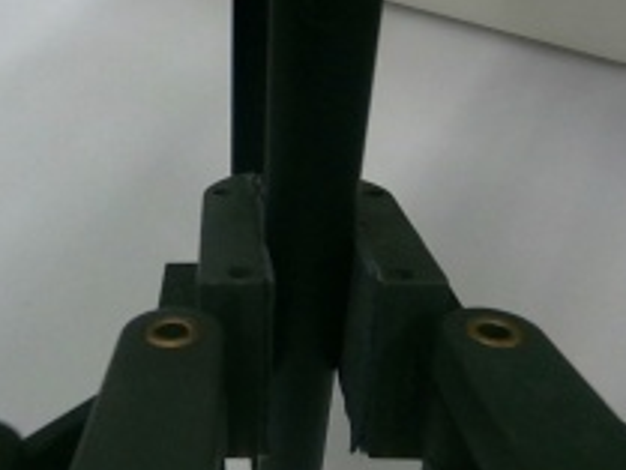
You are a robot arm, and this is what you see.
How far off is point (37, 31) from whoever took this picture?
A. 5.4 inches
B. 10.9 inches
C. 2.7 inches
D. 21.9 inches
B.
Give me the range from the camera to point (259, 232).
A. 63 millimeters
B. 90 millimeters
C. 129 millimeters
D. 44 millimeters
B.
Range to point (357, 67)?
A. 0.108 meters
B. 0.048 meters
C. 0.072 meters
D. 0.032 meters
C.
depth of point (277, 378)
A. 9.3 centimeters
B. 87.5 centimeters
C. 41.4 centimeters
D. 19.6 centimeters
A.
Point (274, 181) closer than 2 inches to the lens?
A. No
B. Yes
A.
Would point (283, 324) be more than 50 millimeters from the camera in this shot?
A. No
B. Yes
B.
